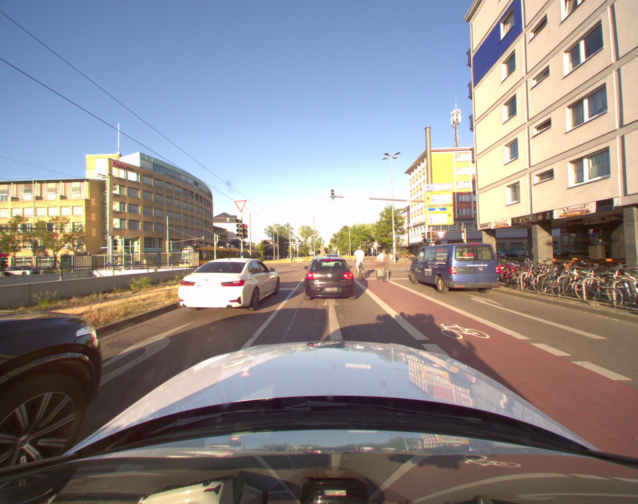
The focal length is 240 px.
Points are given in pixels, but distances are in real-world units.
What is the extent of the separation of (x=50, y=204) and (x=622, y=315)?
3259 inches

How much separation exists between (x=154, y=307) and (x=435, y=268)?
9808 mm

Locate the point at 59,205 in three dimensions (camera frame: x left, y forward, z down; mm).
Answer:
(57949, 52494, -9715)

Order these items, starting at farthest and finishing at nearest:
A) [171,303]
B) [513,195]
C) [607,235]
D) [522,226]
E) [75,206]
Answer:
1. [75,206]
2. [522,226]
3. [513,195]
4. [607,235]
5. [171,303]

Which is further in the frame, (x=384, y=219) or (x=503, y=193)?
(x=384, y=219)

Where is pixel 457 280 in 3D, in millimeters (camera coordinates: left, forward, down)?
(-4807, 8573, 1069)

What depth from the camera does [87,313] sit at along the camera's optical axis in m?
16.9

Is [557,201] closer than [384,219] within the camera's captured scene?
Yes

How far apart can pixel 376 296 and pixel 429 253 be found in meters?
3.87

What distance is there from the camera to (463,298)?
805 centimetres

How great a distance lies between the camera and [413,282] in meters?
12.3

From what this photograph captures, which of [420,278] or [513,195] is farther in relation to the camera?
[513,195]

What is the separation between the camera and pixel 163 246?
191ft

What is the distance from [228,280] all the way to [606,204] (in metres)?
15.7

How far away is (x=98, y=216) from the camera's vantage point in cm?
5559

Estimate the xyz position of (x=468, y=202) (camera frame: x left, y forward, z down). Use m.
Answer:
(-29.68, 48.99, -9.70)

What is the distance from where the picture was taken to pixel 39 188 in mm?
53716

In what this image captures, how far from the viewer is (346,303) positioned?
24.2 feet

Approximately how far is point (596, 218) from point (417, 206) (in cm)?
4556

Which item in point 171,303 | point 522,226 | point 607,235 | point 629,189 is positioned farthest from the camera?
point 522,226

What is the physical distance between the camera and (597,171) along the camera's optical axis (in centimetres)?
1096

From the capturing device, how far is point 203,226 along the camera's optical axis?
75.4 metres

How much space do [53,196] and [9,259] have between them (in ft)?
53.5
